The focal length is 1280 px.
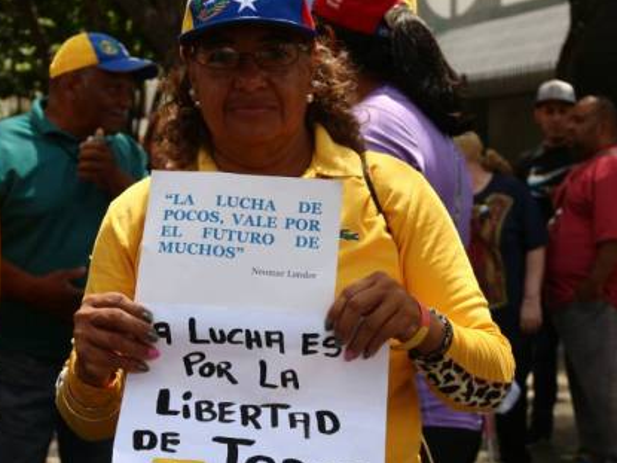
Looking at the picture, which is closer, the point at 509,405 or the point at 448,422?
the point at 448,422

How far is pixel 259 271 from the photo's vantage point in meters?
2.16

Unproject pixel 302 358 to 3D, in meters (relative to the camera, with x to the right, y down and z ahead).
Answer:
(-0.01, 0.21, 2.13)

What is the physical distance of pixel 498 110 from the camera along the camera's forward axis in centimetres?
2672

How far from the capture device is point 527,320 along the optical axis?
6313 mm

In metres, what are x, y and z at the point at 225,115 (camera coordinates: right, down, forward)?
(-0.15, -0.21, 2.33)

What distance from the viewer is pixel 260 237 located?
2.17m

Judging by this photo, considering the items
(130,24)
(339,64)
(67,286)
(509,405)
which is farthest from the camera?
(130,24)

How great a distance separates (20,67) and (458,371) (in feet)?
53.1

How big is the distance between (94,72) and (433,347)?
9.05 ft

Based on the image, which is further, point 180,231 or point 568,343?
point 568,343

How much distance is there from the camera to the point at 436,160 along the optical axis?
3.06 meters

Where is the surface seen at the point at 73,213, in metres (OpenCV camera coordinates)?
(-0.81, -0.06, 4.38)

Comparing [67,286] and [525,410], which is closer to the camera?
[67,286]

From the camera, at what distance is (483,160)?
6.49 metres

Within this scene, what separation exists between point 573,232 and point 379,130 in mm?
3732

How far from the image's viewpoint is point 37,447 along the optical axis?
432 cm

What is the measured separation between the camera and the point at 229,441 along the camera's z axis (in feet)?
7.02

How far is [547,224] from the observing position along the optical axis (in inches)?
287

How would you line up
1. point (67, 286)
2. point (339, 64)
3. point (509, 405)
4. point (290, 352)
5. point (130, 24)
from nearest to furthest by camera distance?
point (290, 352) → point (339, 64) → point (67, 286) → point (509, 405) → point (130, 24)

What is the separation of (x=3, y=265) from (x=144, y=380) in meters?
2.25

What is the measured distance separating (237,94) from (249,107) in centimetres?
3

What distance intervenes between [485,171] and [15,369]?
2930 mm
